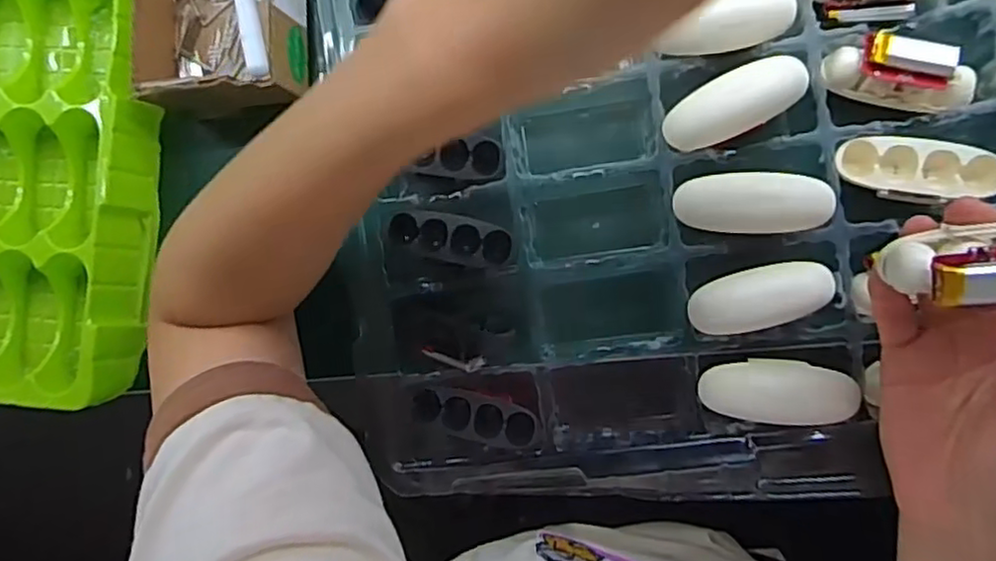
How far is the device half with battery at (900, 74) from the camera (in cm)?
29.5
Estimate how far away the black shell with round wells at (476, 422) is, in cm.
32.7
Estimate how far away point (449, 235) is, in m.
0.325
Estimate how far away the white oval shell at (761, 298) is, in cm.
30.1
